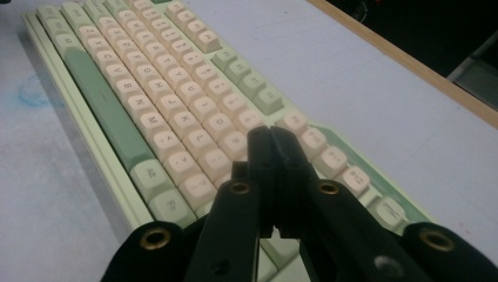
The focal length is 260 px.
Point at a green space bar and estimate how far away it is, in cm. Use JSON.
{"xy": [132, 149], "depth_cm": 15.2}
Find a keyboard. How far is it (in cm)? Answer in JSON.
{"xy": [168, 96], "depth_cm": 18.3}
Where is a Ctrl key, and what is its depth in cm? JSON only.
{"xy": [170, 208], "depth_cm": 13.5}
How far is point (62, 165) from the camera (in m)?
0.166
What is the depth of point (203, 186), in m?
0.146
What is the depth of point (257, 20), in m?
0.351
